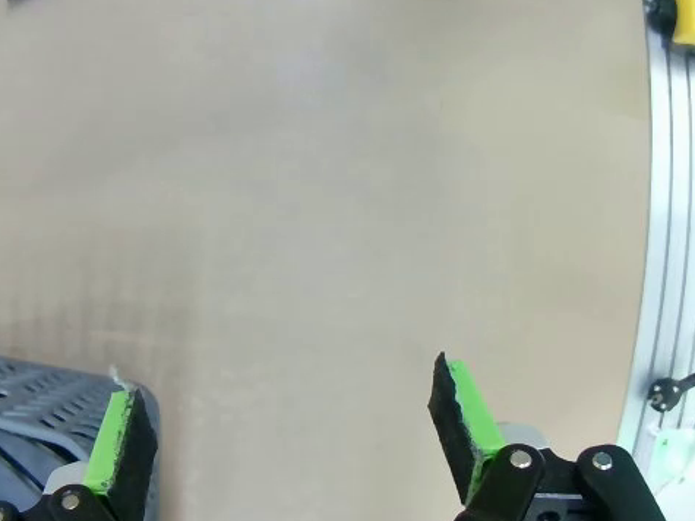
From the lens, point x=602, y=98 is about 0.326m away.
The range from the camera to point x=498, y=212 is 0.320m.
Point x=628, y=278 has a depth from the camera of 0.329m.
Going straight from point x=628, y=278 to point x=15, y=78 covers 0.434m.
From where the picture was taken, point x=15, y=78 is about 0.290m away.
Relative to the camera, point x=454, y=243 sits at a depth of 0.317m.
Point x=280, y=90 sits 0.307m from the camera.
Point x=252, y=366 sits 0.308m from the camera.
